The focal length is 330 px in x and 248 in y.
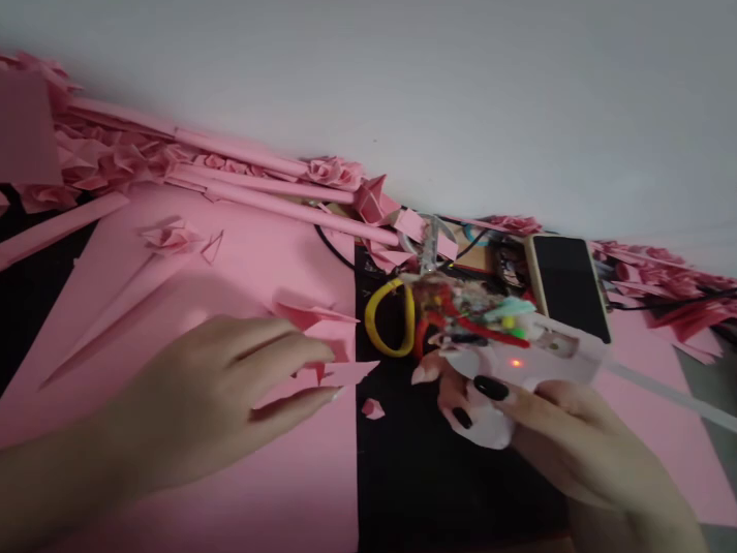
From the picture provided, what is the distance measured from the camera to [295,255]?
0.29m

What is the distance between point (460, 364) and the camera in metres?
0.23

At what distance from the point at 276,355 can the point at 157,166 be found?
20.0 centimetres

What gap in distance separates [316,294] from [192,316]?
0.344 ft

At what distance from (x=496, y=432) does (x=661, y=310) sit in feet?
1.61

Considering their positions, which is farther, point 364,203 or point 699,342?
point 699,342

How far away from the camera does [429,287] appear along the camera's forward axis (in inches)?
8.05

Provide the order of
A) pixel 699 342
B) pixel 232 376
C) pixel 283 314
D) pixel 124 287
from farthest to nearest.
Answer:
pixel 699 342, pixel 283 314, pixel 124 287, pixel 232 376

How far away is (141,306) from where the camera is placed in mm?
202

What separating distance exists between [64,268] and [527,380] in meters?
0.29

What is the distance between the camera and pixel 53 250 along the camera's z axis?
0.18 meters

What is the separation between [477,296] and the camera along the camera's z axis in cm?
19.5

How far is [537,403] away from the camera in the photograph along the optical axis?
196mm

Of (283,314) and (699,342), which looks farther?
(699,342)

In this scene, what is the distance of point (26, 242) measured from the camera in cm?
16.8

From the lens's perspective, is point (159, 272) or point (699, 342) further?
point (699, 342)

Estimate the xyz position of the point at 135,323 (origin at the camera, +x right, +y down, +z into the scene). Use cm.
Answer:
(-15.4, 4.3, 19.7)

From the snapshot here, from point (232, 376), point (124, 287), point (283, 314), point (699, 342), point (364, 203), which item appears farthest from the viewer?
point (699, 342)

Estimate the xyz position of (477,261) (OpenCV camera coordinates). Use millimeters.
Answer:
(133, -29, 453)

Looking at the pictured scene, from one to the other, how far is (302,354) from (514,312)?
0.11m

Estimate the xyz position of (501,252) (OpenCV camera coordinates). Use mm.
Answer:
(162, -45, 455)

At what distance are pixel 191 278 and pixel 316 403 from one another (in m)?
0.14

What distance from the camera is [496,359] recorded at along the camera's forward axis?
8.17 inches
